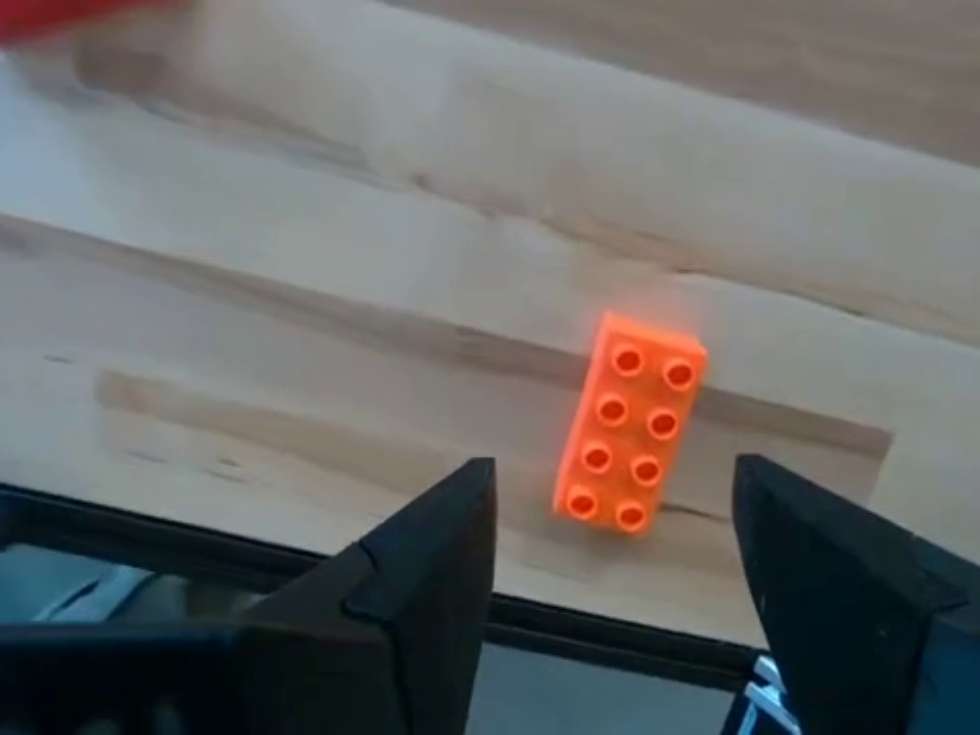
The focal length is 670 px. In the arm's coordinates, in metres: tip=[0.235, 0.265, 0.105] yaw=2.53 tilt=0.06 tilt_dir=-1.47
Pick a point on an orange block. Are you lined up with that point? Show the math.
Orange block: pixel (631, 425)
Going straight down, the gripper lands at: (607, 332)
Gap right in the image ~ 0.009 m
Gap up in the image ~ -0.029 m
Image right, in the arm's axes = (cos(yaw), sin(yaw)) = (cos(2.53), sin(2.53)) = (-0.819, 0.574)
Image up, in the arm's axes = (-sin(yaw), cos(yaw)) = (-0.574, -0.819)
Move = gap right * image right + gap up * image up = 0.009 * (-0.819, 0.574) + (-0.029) * (-0.574, -0.819) = (0.009, 0.029) m
New position = tip + move = (0.235, 0.265) + (0.009, 0.029) = (0.244, 0.294) m
Length of the move = sqrt(0.009**2 + 0.029**2) = 0.030 m
Lined up (within 0.02 m)? 0.030 >= 0.02, so no
